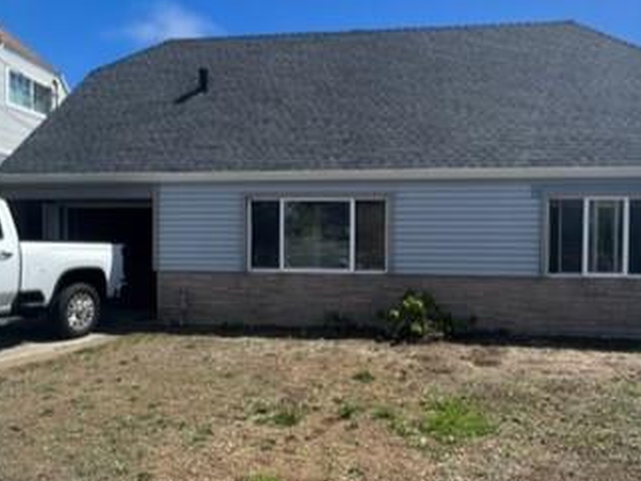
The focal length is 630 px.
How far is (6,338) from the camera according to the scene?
10.8 meters

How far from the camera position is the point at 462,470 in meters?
4.72

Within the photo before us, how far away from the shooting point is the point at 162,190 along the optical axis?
41.4ft

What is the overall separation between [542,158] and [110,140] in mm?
8957

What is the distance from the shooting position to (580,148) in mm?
10978

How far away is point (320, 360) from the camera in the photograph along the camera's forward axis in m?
9.07

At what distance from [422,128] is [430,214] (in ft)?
6.75

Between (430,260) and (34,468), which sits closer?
(34,468)

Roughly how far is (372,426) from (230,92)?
35.4 ft

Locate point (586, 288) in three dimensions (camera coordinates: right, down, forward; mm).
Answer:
(4711, 843, 10685)

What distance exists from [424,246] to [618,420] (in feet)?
19.1

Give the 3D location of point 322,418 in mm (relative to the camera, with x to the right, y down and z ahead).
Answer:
(38, 1766, 6194)

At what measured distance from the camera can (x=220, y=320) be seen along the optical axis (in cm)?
1227

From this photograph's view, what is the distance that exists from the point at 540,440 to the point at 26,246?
8041 millimetres

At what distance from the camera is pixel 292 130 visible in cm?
1311

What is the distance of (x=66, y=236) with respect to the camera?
47.7ft

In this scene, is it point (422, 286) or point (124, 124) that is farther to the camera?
point (124, 124)

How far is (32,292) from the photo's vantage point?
10.1m

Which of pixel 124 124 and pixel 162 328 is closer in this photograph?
pixel 162 328

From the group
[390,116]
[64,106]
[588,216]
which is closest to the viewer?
[588,216]

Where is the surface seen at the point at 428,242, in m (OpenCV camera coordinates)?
(2.02, 0.04, 11.44)

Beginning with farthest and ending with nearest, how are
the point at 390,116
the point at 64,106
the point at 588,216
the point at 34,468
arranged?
the point at 64,106
the point at 390,116
the point at 588,216
the point at 34,468

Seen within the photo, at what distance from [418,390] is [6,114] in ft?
51.1
